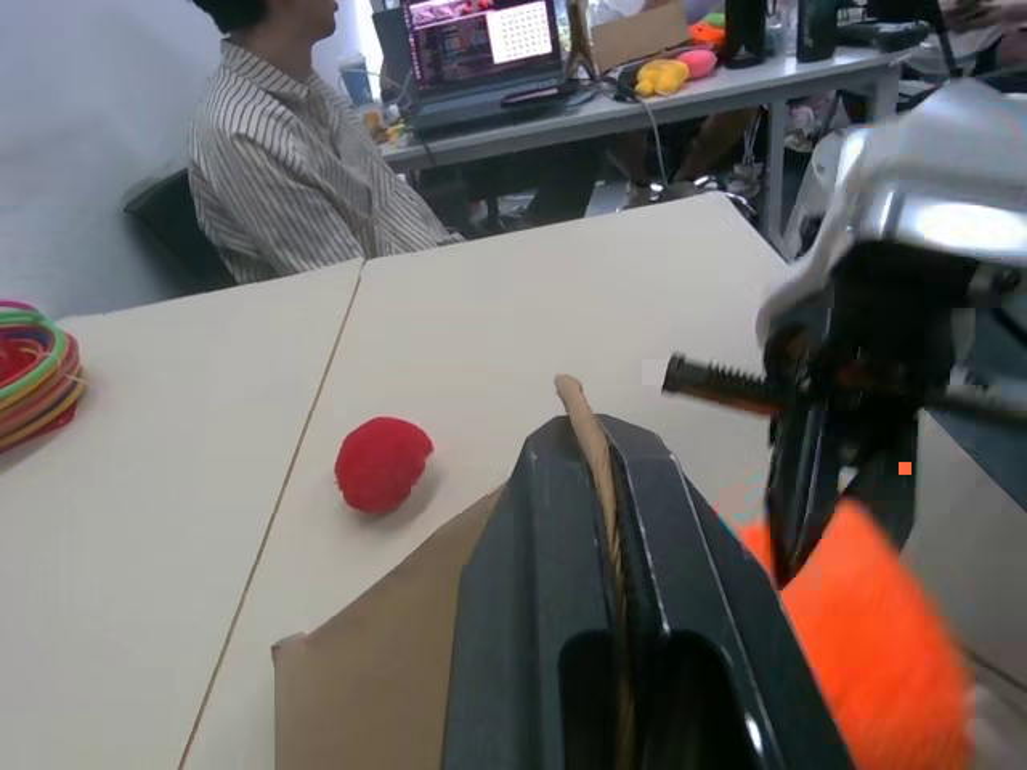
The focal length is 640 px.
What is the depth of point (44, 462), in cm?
50.1
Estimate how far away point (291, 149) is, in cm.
85.3
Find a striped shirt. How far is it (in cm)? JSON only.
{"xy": [297, 193], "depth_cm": 87.3}
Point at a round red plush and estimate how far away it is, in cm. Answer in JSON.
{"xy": [379, 464], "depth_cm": 38.5}
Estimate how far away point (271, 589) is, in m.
0.352
